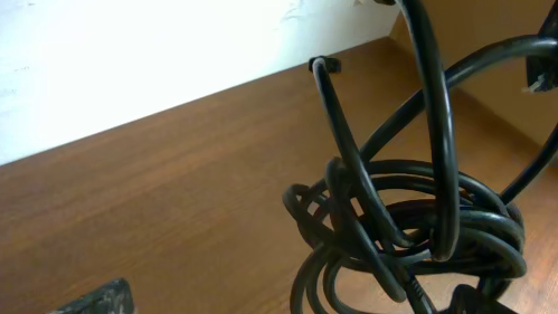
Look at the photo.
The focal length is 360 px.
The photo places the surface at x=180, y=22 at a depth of fifty-nine centimetres.
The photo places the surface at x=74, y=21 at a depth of forty-nine centimetres.
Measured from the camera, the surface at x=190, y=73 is sixty-eight centimetres away.
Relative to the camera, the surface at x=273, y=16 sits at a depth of seventy-two centimetres.
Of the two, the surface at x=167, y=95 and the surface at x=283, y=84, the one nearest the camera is the surface at x=167, y=95.
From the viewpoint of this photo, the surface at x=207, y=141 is sixty-seven centimetres away.
